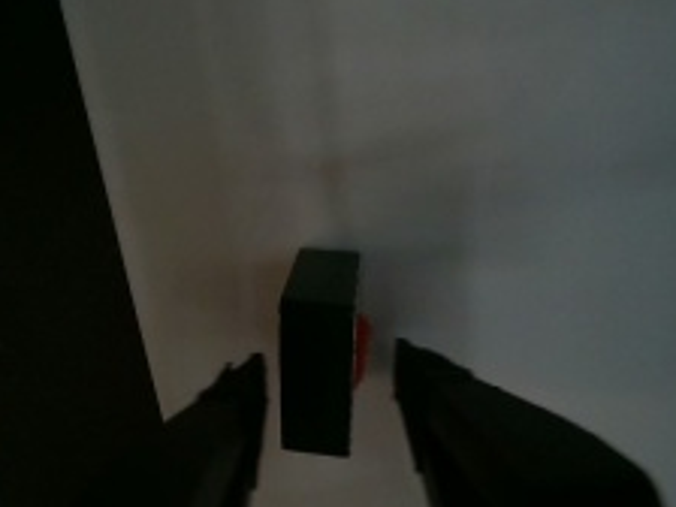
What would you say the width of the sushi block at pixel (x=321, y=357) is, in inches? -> 0.8in
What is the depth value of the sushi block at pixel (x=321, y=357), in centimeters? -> 14.2cm
